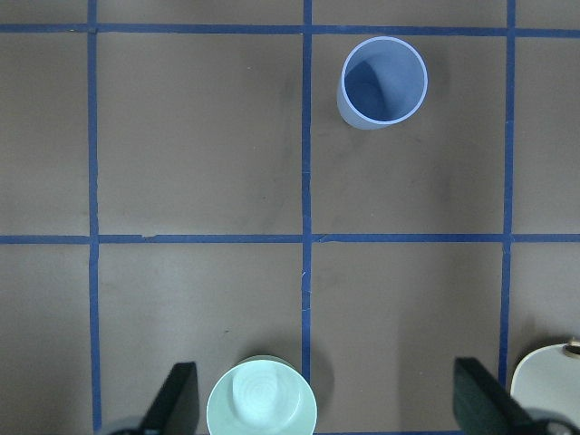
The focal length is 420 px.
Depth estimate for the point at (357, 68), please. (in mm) 445
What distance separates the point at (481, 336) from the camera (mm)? 499
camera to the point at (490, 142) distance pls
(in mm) 487
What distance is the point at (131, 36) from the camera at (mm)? 468
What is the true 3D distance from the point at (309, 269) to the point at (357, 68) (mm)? 228
